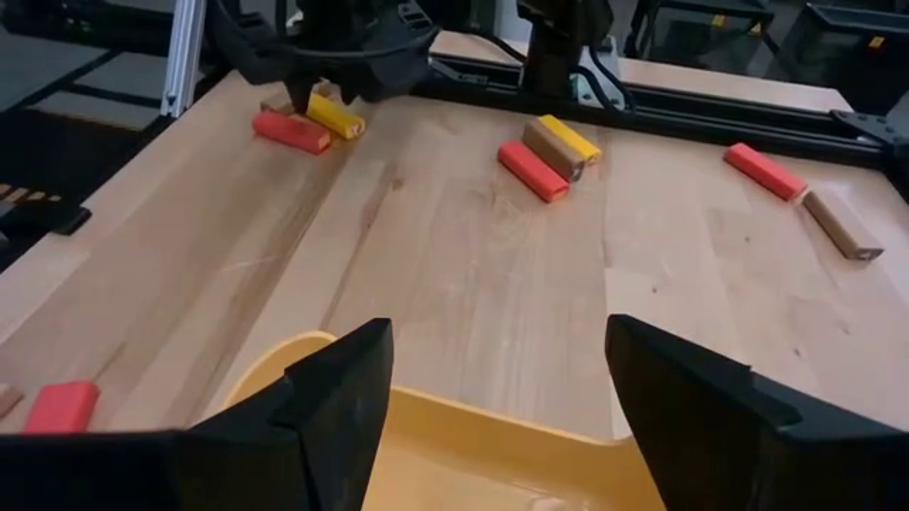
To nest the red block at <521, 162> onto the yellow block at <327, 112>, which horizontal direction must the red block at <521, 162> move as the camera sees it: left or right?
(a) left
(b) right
a
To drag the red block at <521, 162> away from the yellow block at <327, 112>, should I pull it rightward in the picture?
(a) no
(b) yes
b
